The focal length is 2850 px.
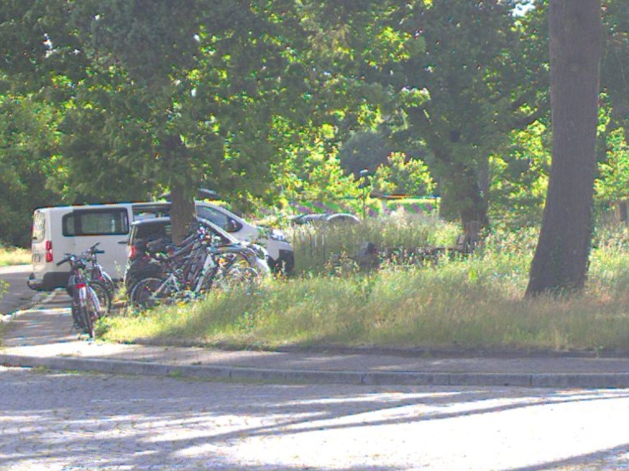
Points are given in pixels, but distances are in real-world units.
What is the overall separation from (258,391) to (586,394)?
3.14m

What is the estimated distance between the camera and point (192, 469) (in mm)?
16841

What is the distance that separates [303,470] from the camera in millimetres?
16516

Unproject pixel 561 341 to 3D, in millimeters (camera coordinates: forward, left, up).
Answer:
(27432, -2376, -1015)

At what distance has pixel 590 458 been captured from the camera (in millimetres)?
16861

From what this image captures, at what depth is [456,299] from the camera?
32383mm

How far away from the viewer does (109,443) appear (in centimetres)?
1856

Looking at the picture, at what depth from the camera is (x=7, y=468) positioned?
17.0 meters

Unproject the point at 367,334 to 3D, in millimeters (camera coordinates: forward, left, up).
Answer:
(29469, -546, -1025)

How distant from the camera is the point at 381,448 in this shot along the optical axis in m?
17.8

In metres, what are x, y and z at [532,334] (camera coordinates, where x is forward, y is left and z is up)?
(27.84, -2.13, -0.96)

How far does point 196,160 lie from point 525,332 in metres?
19.0

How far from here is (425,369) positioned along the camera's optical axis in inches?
1031

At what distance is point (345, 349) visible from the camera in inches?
1142
